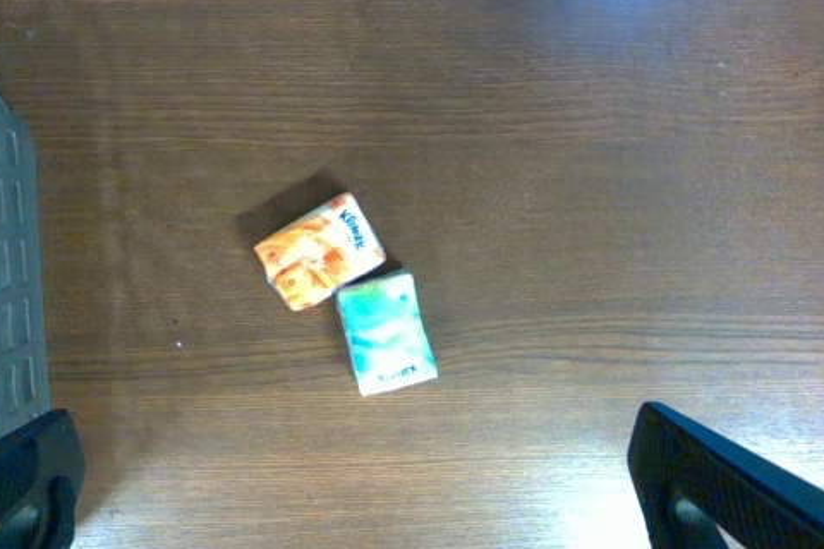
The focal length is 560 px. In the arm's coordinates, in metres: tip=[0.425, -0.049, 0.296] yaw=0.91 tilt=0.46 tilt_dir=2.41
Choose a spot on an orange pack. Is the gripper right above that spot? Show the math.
Orange pack: at (321, 251)
Where the gripper would land: (345, 291)
Error right in the image ~ -0.016 m
Error up in the image ~ 0.027 m
Image right, in the arm's axes = (cos(yaw), sin(yaw)) = (cos(0.91), sin(0.91)) = (0.614, 0.790)
Image up, in the arm's axes = (-sin(yaw), cos(yaw)) = (-0.790, 0.614)
Move = error right * image right + error up * image up = -0.016 * (0.614, 0.790) + 0.027 * (-0.790, 0.614) = (-0.031, 0.004) m
Goal = tip + move = (0.425, -0.049) + (-0.031, 0.004) = (0.394, -0.045) m
Distance to move = sqrt((-0.031)**2 + 0.004**2) = 0.031 m
Lined up (within 0.02 m)? 0.031 >= 0.02, so no
